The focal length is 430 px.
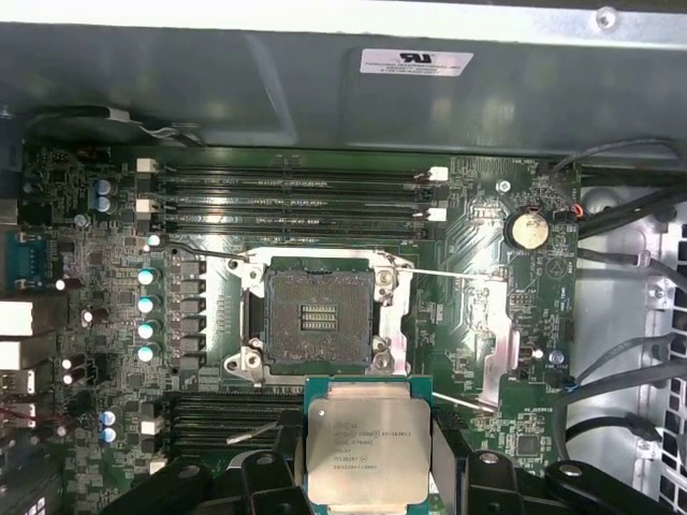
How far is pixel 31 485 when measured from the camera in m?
0.22

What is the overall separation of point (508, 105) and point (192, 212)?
0.536ft

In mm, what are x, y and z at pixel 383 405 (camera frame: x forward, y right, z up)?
(142, 14, -48)

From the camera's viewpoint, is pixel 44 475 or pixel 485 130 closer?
pixel 485 130

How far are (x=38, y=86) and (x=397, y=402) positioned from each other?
16.7 cm

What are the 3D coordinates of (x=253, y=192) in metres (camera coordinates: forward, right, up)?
(0.230, -0.049, 0.038)

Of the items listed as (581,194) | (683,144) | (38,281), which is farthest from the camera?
(581,194)

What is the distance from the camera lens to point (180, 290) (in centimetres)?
22.8

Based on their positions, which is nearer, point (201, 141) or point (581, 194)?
point (201, 141)

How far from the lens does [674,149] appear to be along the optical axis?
201mm

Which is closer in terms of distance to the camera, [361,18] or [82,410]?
[361,18]

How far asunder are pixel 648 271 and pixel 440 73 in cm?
21.0

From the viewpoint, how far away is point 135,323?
0.767 feet

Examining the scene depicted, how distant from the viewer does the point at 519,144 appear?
0.698 ft

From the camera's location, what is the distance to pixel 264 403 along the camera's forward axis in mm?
236

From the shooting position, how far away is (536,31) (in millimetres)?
83

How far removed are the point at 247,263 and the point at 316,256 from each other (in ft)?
0.12

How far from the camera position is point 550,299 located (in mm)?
239

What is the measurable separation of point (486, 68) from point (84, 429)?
0.27 m

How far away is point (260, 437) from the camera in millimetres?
236

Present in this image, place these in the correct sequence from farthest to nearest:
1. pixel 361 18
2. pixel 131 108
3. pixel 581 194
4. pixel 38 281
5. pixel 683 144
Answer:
pixel 581 194 > pixel 38 281 > pixel 683 144 > pixel 131 108 > pixel 361 18

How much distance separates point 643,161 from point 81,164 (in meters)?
0.31

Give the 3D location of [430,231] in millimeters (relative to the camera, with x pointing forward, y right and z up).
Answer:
(222, 46, 17)
